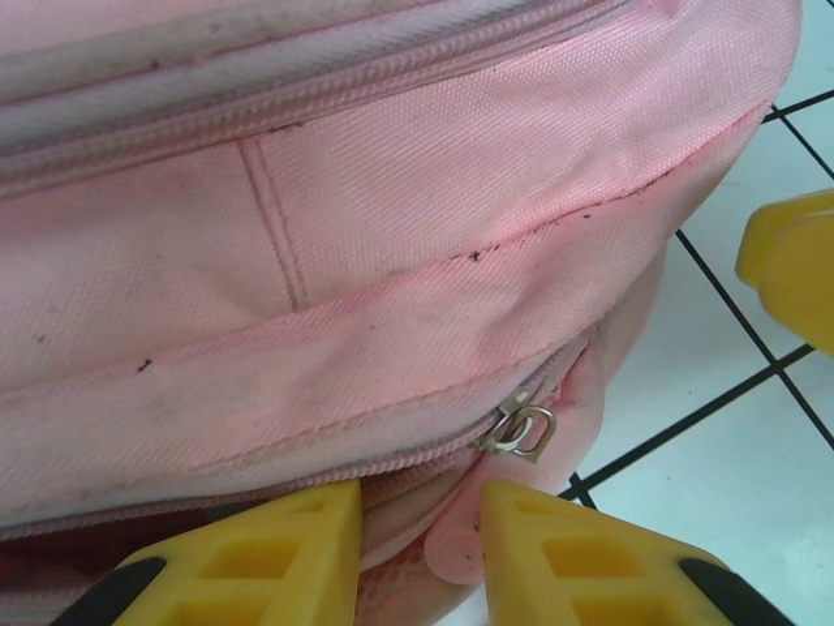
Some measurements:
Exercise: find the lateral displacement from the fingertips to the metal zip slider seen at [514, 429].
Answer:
Right: 18 millimeters
